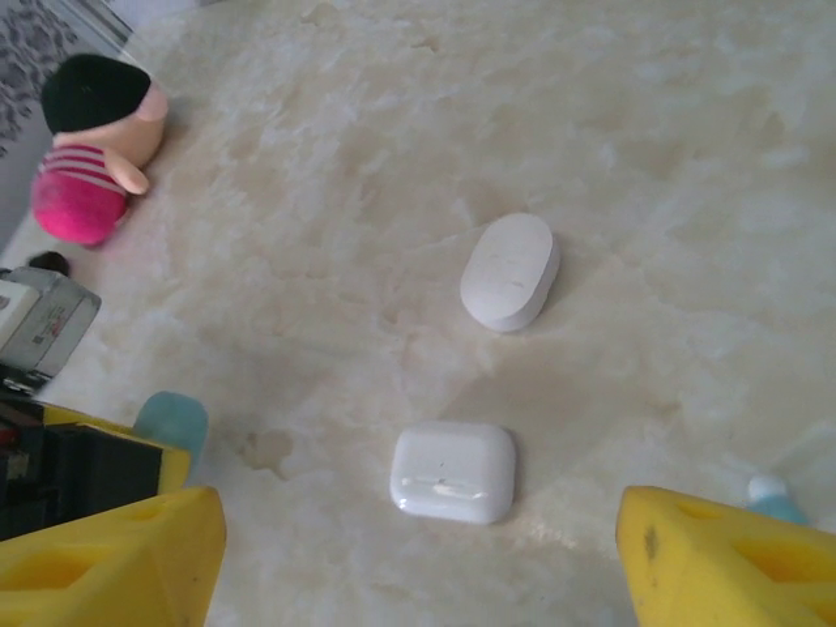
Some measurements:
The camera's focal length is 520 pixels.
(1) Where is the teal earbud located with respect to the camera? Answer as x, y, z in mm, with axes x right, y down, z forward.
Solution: 128, 64, 184
